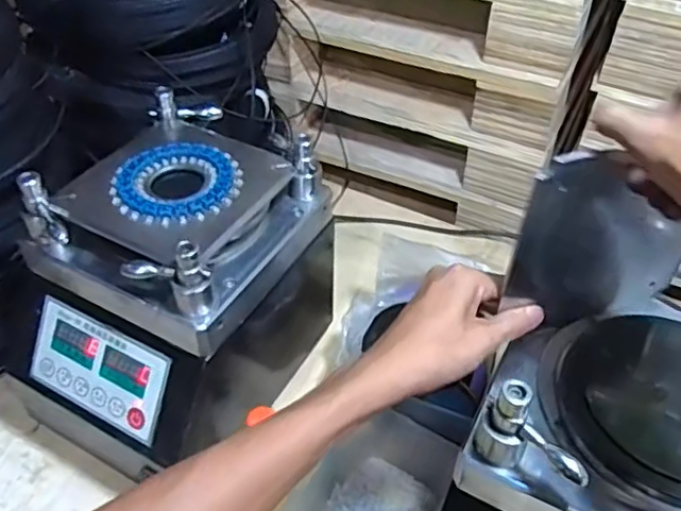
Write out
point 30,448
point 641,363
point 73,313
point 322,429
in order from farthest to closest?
point 30,448 → point 73,313 → point 641,363 → point 322,429

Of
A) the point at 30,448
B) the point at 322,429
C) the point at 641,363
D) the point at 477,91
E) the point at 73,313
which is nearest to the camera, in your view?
the point at 322,429

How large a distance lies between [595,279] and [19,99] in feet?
1.907

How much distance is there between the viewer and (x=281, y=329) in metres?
0.773

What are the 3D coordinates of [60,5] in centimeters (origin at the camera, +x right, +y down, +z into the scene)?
(-32.7, -29.3, 73.2)

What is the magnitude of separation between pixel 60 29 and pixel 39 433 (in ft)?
1.521

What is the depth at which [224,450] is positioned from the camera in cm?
37.3

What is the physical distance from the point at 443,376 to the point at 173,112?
1.377 feet

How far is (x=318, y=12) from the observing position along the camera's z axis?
3.315 ft

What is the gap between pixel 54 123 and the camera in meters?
0.658

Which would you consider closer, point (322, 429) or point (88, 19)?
point (322, 429)

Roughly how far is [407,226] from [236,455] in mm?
669

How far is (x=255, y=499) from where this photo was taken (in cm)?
37.3

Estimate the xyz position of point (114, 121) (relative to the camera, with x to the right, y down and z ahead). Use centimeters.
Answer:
(-29.7, -17.7, 83.0)

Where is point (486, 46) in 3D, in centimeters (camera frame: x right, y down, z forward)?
(20.8, -30.0, 88.9)

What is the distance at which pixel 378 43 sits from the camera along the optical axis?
0.966 m

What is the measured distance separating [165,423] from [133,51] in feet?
1.558

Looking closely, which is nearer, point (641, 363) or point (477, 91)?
point (641, 363)

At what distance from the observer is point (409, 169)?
1102 millimetres

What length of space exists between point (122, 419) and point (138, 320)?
108 mm

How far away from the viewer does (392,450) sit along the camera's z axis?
683mm

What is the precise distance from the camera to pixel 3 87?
63.2cm
